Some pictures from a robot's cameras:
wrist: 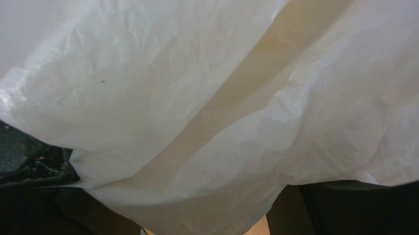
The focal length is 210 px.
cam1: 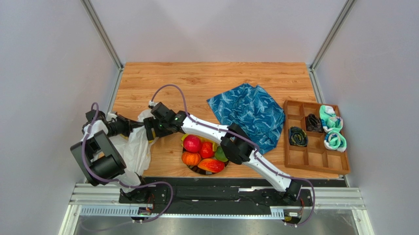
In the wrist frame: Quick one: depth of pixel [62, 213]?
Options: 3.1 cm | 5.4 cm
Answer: 5.4 cm
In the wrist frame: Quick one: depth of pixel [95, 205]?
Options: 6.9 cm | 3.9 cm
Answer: 6.9 cm
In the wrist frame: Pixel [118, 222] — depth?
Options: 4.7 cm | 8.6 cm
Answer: 8.6 cm
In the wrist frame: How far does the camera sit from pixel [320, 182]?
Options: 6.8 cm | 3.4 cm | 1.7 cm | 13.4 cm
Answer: 6.8 cm
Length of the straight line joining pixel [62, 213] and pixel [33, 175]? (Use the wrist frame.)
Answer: 1.5 cm
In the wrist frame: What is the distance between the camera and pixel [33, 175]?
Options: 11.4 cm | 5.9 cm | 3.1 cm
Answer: 5.9 cm
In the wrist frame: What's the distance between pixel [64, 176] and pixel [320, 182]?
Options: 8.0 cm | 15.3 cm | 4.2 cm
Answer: 8.0 cm
